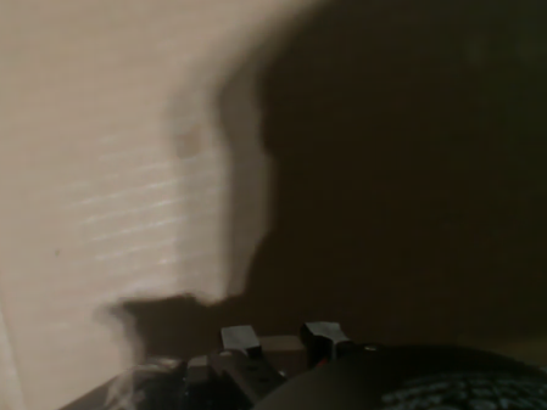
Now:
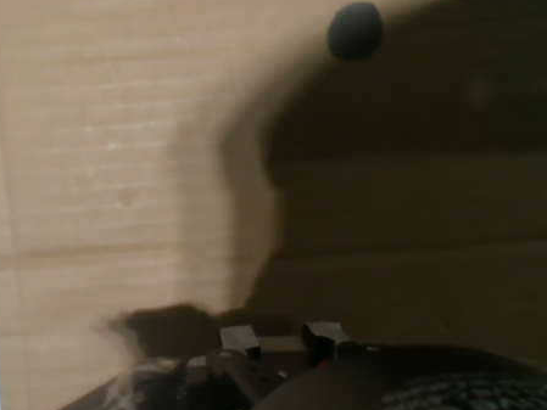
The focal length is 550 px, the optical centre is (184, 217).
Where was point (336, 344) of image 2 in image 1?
on the gripper
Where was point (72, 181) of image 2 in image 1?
out of view
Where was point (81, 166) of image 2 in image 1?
out of view
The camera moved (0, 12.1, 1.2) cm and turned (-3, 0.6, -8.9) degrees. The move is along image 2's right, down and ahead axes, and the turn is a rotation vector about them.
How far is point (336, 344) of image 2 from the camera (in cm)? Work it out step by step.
In image 1: it moves with the camera, so can't triangulate
Depth by eye ≈ 15.3 cm
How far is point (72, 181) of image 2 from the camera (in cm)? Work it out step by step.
In image 1: out of view, so can't triangulate
Depth by eye ≈ 22.6 cm
